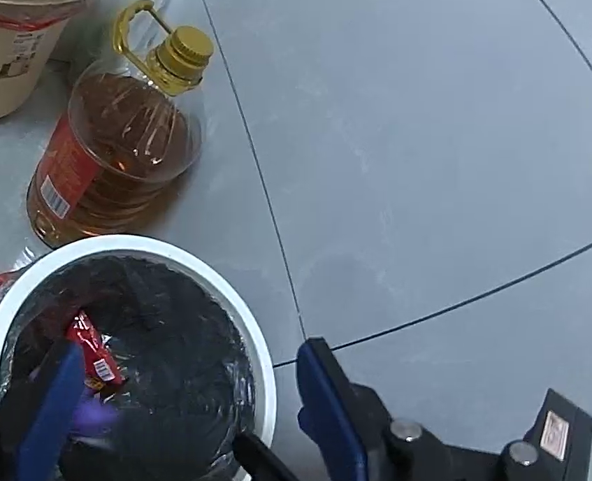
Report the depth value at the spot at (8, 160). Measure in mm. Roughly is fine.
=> 498 millimetres
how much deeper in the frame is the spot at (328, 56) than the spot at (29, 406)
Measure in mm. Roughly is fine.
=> 274 millimetres
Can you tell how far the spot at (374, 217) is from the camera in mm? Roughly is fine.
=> 318 millimetres
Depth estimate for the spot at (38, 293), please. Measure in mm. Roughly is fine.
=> 253 millimetres
